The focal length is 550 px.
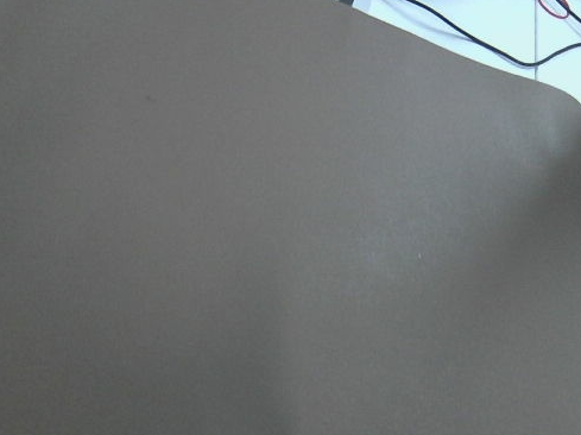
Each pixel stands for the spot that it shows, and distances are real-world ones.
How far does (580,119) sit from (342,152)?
167mm

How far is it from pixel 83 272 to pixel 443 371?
0.152 m

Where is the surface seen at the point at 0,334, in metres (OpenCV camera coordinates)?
(-0.101, 0.041, 0.189)

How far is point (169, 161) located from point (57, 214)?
2.06 inches

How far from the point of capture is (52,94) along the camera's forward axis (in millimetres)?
241

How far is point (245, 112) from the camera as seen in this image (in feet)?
0.881

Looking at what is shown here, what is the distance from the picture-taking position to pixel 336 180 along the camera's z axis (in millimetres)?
266

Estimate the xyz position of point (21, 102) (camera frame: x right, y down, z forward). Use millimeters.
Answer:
(-114, -48, 235)

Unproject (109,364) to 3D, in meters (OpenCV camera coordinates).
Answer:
(-0.065, 0.053, 0.195)

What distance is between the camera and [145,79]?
260 mm

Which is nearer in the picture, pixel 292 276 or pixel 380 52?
pixel 292 276

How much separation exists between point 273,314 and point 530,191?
0.166 meters

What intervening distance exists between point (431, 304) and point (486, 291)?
1.25 inches

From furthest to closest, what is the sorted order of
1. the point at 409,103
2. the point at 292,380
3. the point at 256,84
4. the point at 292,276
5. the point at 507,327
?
the point at 409,103, the point at 256,84, the point at 507,327, the point at 292,276, the point at 292,380

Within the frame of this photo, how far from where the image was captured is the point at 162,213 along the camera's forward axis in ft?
0.754

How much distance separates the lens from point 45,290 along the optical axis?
200 millimetres

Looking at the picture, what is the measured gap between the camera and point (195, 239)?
0.749ft

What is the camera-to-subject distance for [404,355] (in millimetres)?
231

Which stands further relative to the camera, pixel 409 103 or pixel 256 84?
pixel 409 103

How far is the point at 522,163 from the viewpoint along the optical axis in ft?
1.016

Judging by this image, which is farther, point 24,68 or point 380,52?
point 380,52

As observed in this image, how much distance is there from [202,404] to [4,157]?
0.412 ft

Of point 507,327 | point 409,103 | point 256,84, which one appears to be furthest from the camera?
point 409,103
